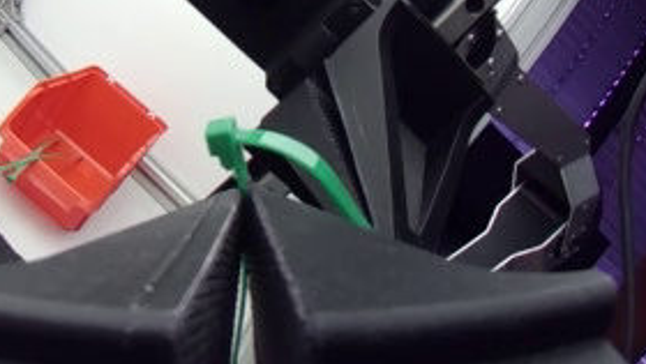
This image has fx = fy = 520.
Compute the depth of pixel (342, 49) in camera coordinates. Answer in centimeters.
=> Roughly 15.2 cm from the viewpoint.
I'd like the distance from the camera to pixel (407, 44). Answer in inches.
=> The depth is 6.0 in.
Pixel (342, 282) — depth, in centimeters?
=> 5.4 cm or so.
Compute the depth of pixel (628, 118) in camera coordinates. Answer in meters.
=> The camera is 0.185 m from pixel (628, 118).
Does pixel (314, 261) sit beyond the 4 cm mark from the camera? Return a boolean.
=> True
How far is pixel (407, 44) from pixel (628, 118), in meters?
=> About 0.106 m.
